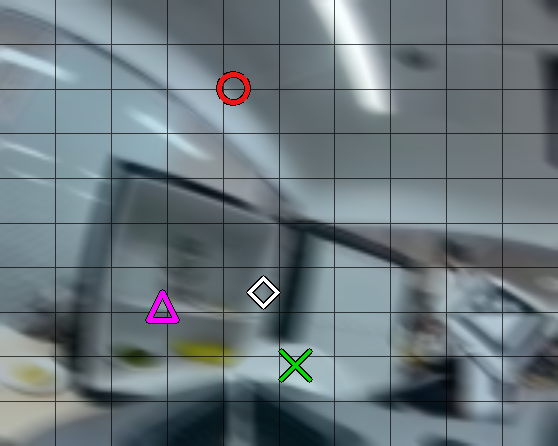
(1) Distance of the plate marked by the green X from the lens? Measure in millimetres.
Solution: 176
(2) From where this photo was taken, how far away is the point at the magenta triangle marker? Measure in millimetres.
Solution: 348
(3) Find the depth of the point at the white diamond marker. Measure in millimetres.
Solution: 481
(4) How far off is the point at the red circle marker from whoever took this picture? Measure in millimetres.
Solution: 2076
